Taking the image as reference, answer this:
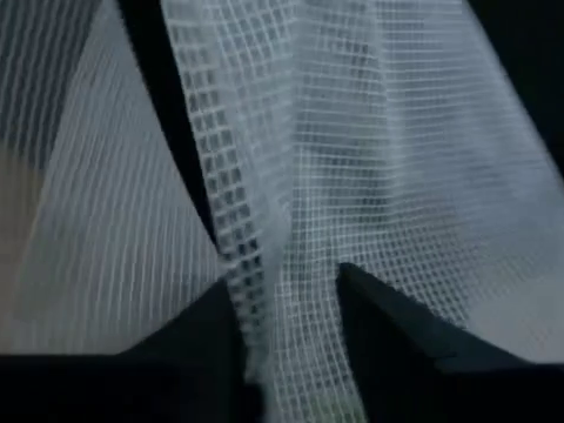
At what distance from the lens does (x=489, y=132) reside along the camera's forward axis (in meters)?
0.195

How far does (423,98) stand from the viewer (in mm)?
177

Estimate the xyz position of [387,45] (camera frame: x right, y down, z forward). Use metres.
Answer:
(0.044, -0.069, 0.162)

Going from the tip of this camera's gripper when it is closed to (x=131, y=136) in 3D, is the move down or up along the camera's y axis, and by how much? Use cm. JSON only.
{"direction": "up", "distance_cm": 4.3}

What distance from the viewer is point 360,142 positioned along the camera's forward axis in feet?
0.510

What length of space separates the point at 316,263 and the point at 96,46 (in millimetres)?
104

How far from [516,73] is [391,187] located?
151 millimetres

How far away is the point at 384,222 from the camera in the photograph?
0.165m

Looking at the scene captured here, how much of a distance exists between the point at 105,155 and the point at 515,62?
25.3cm

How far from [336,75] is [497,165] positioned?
0.104m

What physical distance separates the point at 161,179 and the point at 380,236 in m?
0.093

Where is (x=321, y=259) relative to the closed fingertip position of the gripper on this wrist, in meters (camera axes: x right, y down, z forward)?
(0.011, -0.001, 0.033)

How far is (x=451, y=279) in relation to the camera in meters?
0.178

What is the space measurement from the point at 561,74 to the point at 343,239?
0.207 metres

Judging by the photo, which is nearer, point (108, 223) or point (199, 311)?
point (199, 311)

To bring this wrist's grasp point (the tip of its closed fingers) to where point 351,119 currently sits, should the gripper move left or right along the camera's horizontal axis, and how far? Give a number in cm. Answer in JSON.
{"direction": "right", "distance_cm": 2.4}

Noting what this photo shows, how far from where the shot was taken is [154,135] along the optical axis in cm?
12.0

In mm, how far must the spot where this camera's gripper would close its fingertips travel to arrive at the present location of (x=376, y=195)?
69

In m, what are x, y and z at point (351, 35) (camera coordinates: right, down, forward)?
(0.027, -0.068, 0.150)

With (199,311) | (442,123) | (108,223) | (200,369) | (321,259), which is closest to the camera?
(200,369)

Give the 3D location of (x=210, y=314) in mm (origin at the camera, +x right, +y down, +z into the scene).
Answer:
(-13, 19, 71)

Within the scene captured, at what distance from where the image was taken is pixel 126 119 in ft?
0.386

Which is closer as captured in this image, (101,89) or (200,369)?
(200,369)

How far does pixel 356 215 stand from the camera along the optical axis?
0.157 metres

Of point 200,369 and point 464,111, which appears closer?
point 200,369

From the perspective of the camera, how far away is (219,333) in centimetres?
6.5

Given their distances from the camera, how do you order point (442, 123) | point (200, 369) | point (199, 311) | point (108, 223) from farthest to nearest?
point (442, 123) → point (108, 223) → point (199, 311) → point (200, 369)
